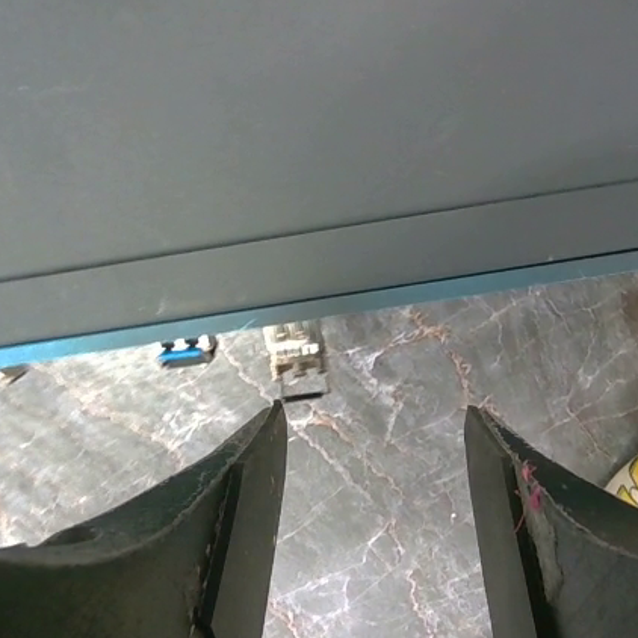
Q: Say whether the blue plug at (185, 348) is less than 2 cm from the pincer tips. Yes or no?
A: no
